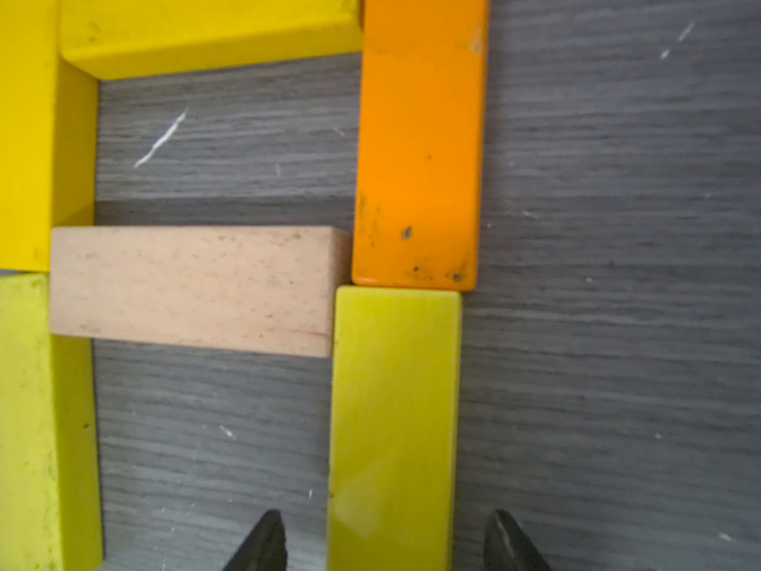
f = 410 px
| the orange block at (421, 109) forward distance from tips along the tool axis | 3.5 centimeters |
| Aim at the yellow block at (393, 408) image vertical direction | up |
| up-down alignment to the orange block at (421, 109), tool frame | 8.2 centimeters up |
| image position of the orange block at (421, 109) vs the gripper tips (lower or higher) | higher |
